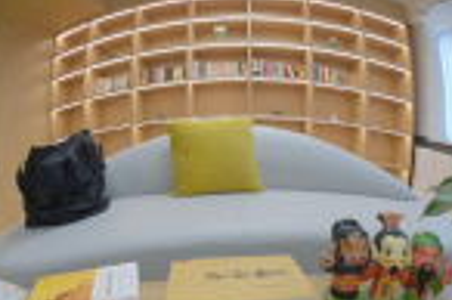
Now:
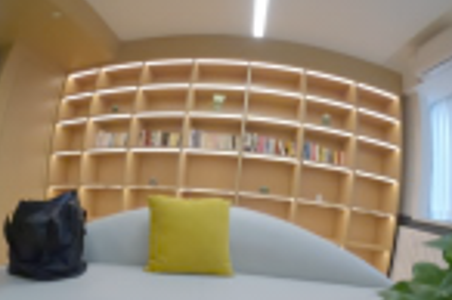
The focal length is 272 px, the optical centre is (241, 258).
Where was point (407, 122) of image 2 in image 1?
[415, 48]
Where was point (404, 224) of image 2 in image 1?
[419, 144]
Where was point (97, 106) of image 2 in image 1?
[92, 56]
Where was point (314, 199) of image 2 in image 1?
[329, 119]
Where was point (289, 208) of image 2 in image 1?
[305, 128]
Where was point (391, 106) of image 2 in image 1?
[398, 33]
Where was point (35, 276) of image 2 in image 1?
[56, 221]
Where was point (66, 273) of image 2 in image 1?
[89, 211]
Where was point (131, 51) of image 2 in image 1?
[121, 0]
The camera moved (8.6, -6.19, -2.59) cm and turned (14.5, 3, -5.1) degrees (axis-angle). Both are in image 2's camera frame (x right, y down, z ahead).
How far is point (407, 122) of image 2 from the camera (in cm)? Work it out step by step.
Match in image 1: (415, 48)
Lens distortion: too large to triangulate
Depth ≈ 240.7 cm
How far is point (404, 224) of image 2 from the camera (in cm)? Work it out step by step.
Match in image 1: (419, 144)
Lens distortion: too large to triangulate
Depth ≈ 260.1 cm
